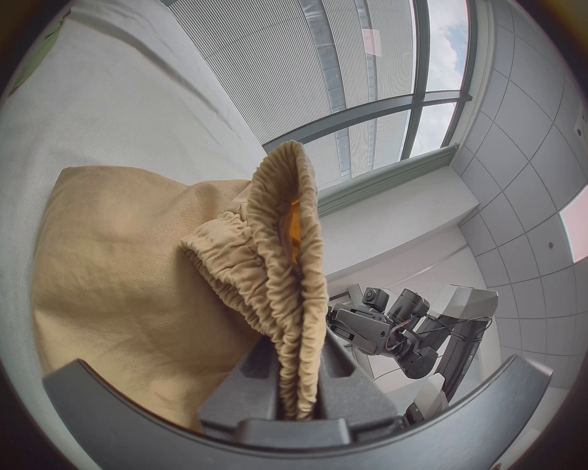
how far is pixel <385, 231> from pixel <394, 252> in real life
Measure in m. 0.39 m
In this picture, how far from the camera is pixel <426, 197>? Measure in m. 1.74 m
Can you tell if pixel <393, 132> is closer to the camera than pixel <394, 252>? yes
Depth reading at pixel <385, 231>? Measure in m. 1.82 m
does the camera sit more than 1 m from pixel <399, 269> yes
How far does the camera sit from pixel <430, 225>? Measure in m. 1.64 m
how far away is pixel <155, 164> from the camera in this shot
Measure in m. 0.16 m
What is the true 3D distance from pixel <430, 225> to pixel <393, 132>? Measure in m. 1.23 m
